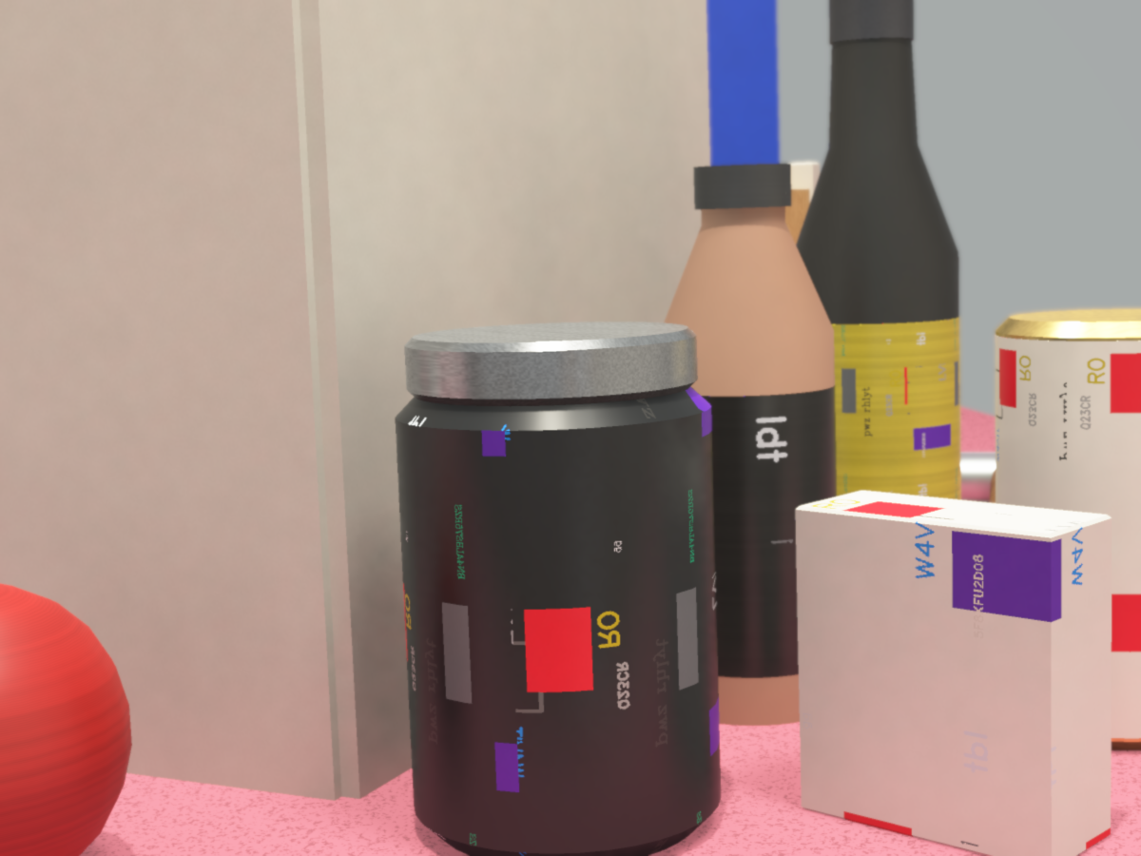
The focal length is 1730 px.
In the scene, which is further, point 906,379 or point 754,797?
point 906,379

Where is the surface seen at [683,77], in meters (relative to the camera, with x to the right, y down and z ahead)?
(0.044, -0.138, 0.680)

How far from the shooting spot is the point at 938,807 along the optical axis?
1.390ft

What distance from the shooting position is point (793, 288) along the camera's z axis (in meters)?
0.522

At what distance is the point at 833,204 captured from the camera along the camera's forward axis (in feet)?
2.003

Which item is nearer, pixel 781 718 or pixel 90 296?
pixel 90 296

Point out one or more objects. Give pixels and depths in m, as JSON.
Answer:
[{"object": "box", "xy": [957, 671], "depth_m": 0.416}]

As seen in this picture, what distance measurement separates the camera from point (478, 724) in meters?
0.413

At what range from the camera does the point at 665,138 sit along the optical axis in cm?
66.4

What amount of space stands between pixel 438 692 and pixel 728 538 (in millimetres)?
132

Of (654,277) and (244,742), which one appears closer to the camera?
(244,742)

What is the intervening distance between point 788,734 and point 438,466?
0.545 feet

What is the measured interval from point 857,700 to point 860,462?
0.604ft

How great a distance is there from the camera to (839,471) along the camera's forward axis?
614 mm

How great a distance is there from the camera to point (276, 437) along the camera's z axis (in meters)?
0.466

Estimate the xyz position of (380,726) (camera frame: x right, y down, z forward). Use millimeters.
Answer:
(-53, 83, 483)

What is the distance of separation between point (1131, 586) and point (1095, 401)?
0.053 m

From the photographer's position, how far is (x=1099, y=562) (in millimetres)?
413
